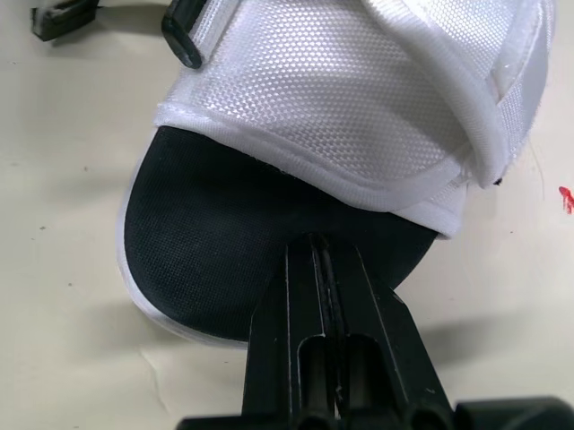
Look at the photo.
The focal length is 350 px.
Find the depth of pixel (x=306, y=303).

6.8 cm from the camera.

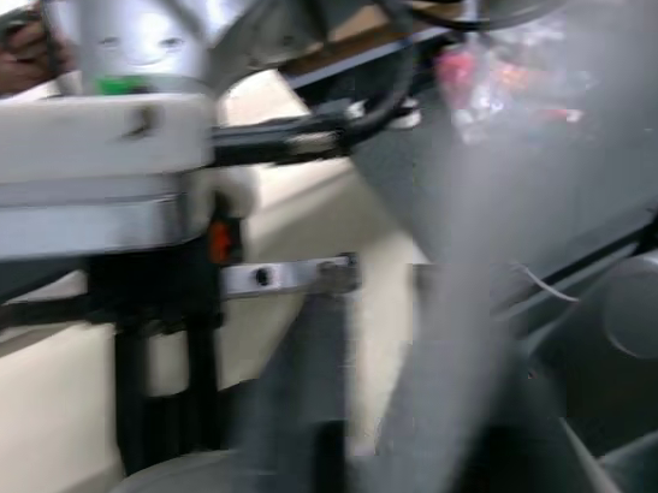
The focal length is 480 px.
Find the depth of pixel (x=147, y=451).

14.2 cm from the camera.

